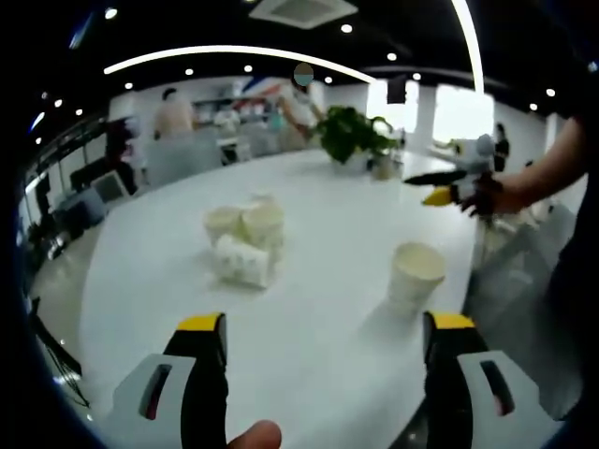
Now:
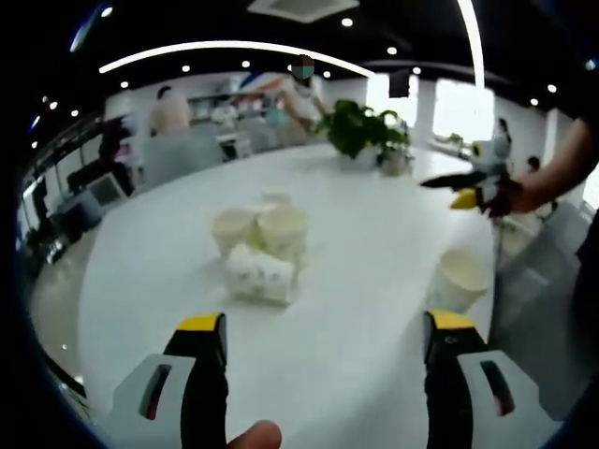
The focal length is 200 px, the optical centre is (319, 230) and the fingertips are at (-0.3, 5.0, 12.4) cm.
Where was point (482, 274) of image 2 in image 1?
[439, 263]
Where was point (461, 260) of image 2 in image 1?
[419, 252]
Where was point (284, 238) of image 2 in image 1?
[262, 231]
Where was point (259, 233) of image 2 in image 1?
[244, 226]
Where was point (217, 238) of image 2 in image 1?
[209, 231]
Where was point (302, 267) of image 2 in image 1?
[281, 257]
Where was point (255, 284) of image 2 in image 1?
[235, 269]
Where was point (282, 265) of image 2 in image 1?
[259, 254]
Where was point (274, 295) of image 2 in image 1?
[251, 278]
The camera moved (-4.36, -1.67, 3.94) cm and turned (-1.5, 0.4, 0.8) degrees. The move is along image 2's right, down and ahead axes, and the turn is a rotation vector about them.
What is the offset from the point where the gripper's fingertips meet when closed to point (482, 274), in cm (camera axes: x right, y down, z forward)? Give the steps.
In image 1: (439, 263)
Lens distortion: too large to triangulate
Estimated depth: about 17.3 cm
Right of the camera: about 19.2 cm
Down from the camera: about 5.2 cm
From the fingertips = (right, down, depth) - fingertips = (19.2, 5.2, 17.3) - (-0.3, 5.0, 12.4) = (19.5, 0.2, 4.9) cm
Between the fingers? no
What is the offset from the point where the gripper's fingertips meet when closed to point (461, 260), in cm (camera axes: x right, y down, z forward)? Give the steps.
In image 1: (419, 252)
Lens distortion: too large to triangulate
Estimated depth: about 19.7 cm
Right of the camera: about 17.4 cm
Down from the camera: about 3.7 cm
From the fingertips = (right, down, depth) - fingertips = (17.4, 3.7, 19.7) - (-0.3, 5.0, 12.4) = (17.7, -1.3, 7.3) cm
Between the fingers? no
